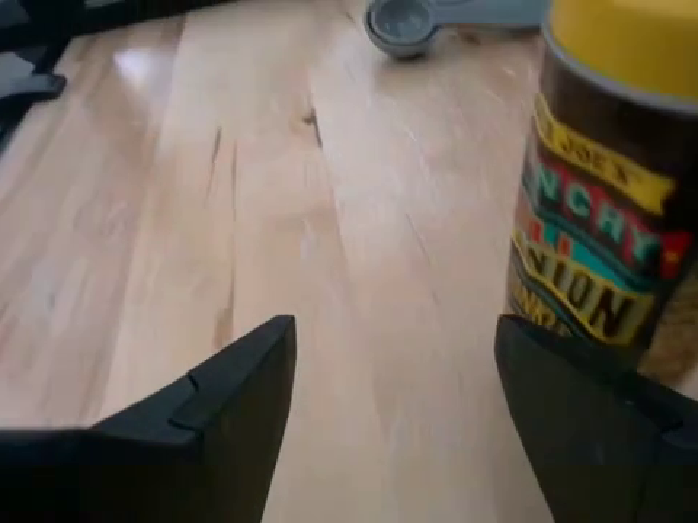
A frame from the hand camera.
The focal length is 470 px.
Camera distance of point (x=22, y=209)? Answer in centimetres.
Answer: 23.4 centimetres.
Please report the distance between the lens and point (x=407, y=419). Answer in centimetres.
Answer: 13.5 centimetres.
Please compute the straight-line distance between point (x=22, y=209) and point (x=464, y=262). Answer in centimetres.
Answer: 21.3 centimetres.
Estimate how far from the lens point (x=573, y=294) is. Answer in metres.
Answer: 0.093 metres.
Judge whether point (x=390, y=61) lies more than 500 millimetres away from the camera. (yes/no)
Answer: No.
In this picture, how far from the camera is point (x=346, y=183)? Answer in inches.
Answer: 8.2 inches.
